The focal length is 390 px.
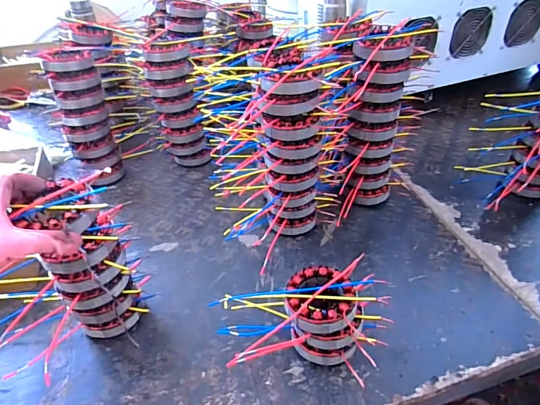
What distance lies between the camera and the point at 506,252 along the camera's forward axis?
61.9 cm

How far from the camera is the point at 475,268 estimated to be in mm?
600

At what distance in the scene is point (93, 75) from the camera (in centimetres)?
71.9

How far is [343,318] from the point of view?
0.44 m

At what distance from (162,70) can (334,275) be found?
51.2 centimetres

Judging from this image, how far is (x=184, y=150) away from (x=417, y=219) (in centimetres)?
49.0

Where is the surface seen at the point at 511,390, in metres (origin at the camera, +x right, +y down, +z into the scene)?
(0.613, 0.477, 0.987)

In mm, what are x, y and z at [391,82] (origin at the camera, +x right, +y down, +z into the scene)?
(185, -182, 592)

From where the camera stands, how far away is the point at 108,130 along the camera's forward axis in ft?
2.53

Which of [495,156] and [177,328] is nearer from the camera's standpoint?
[177,328]

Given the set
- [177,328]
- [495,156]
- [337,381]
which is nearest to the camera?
[337,381]

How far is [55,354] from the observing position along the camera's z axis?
51.5cm

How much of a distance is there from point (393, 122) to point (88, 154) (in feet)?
1.89

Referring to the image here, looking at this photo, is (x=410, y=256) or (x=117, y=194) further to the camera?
(x=117, y=194)

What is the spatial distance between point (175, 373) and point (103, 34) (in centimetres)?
71.3

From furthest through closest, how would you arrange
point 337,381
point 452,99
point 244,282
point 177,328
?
point 452,99, point 244,282, point 177,328, point 337,381

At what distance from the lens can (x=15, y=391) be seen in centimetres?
48.1

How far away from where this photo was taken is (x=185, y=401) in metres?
0.46

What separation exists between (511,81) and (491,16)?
33.8cm

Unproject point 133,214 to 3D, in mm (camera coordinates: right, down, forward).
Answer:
(-260, 22, 737)

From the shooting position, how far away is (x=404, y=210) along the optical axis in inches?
28.01

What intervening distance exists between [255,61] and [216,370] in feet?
1.43
